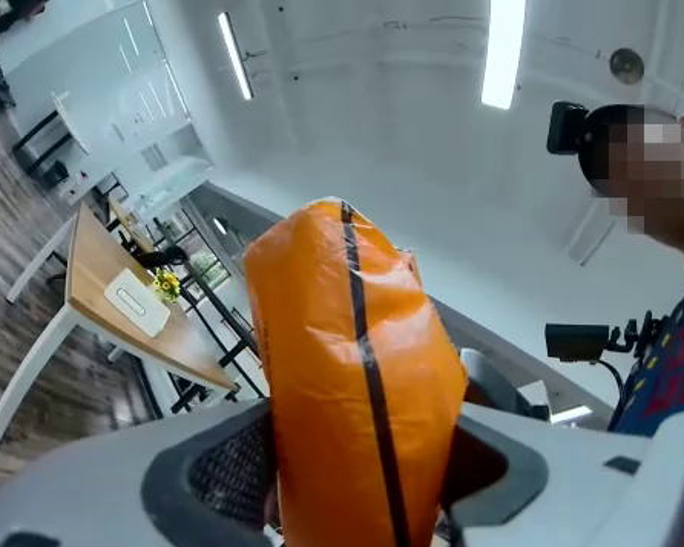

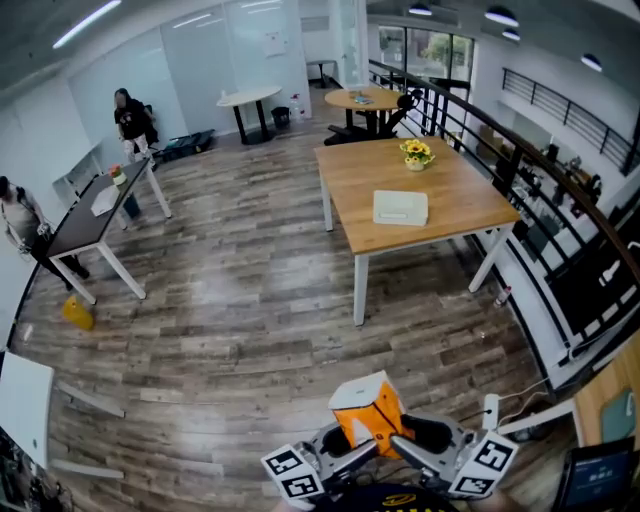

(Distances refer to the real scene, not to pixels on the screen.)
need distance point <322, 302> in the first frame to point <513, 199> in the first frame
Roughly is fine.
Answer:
2.8 meters
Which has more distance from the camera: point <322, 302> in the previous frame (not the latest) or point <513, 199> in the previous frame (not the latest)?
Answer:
point <513, 199> in the previous frame (not the latest)
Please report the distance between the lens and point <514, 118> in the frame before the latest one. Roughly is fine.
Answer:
1.6 meters
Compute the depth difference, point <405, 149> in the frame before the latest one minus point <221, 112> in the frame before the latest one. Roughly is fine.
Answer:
-0.7 meters
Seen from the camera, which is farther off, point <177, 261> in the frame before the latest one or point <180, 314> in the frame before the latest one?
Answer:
point <177, 261> in the frame before the latest one
